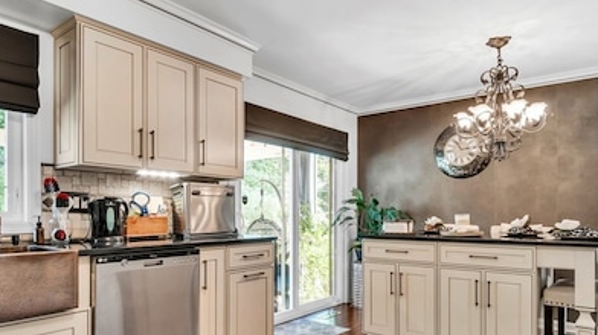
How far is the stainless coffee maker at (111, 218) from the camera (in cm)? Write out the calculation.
Edge pixels: (108, 196), (108, 239)
Physical span: about 27.7 cm
Apparent span = 239 - 196 = 43 px
Focal length: about 430 px
Depth = focal length * physical span / apparent span = 430 * 27.7 / 43 = 277.0 cm
